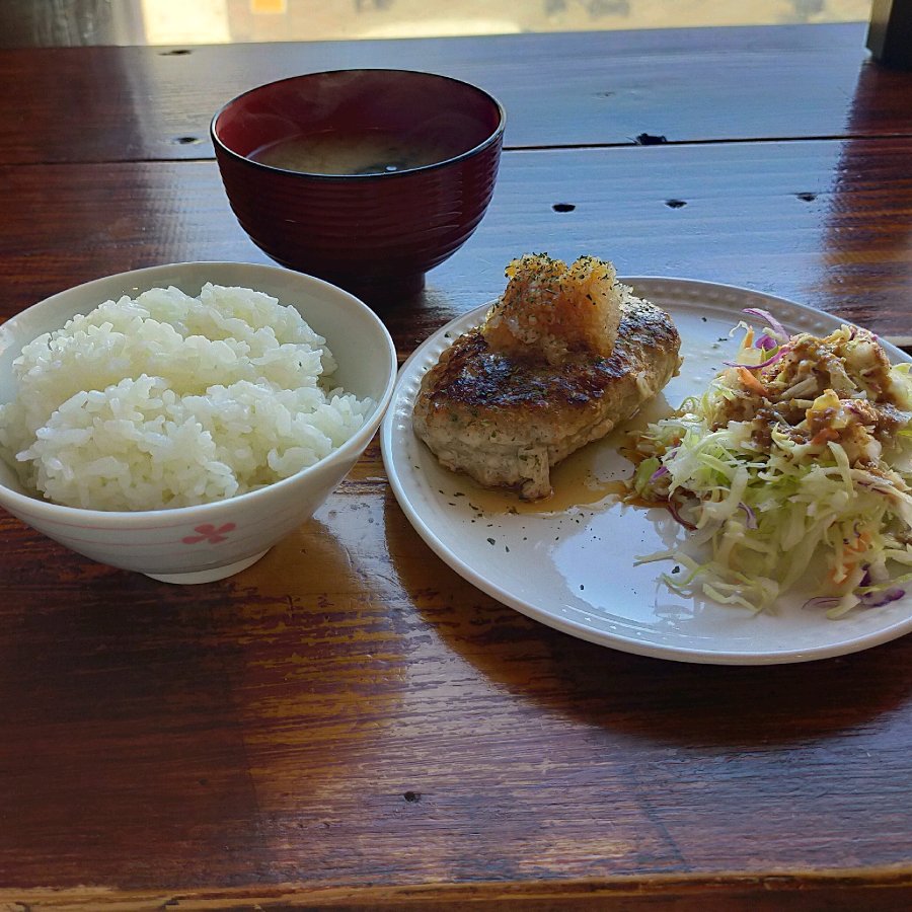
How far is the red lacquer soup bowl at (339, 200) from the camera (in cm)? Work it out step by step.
Opposite edges: (209, 131), (505, 131)
Physical size ≈ 11.3 cm
Apparent size = 505 − 209 = 296 px
Focal length ≈ 1090 px
Distance from the camera = focal length × physical size / apparent size = 1090 × 11.3 / 296 = 41.6 cm
